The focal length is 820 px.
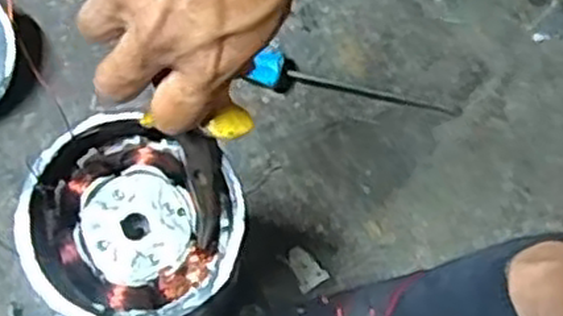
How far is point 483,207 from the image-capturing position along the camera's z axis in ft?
2.09

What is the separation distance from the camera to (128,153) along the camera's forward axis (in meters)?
0.45

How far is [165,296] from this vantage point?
0.43 metres

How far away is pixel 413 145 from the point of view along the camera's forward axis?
0.65 metres

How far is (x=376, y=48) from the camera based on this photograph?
667mm

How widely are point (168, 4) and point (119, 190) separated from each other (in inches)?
5.91

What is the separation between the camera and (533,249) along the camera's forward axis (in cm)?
51.7

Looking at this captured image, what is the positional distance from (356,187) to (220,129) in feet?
0.88

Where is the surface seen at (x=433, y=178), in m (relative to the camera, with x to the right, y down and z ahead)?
(0.116, 0.015, 0.642)

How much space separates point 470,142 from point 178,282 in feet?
1.01

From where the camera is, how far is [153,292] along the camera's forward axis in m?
0.43

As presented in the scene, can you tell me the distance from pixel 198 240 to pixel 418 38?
1.021ft

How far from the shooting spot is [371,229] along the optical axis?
0.63 meters

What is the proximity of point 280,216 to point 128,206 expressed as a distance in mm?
199

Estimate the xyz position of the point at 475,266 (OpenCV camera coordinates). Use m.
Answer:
(0.126, 0.070, 0.547)

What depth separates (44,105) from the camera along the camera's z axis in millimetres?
640

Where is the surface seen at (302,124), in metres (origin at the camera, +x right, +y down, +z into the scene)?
(0.016, -0.027, 0.648)
